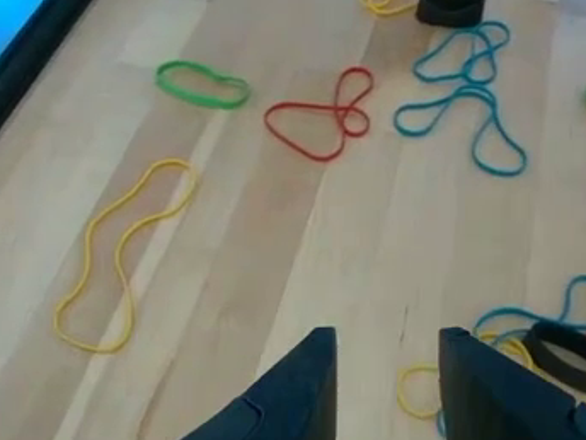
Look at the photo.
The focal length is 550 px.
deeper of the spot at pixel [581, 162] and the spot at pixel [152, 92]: the spot at pixel [152, 92]
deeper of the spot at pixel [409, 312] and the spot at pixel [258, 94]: the spot at pixel [258, 94]
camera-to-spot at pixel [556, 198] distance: 0.35 m
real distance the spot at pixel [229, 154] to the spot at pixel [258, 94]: 0.06 m
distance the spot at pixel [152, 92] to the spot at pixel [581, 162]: 0.31 m
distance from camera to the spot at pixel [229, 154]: 0.39 m
